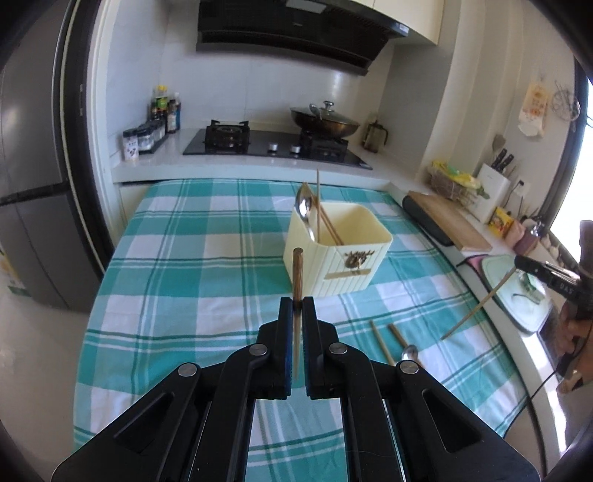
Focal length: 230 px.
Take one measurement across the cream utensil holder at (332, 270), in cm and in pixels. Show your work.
Physical span ~ 18.0 cm
Opposite edges: (336, 294), (339, 202)
Span in pixels = sqrt((339 - 336)**2 + (294 - 202)**2) = 92 px
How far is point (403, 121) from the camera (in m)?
0.993
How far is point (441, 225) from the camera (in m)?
0.605
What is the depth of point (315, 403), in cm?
26.1
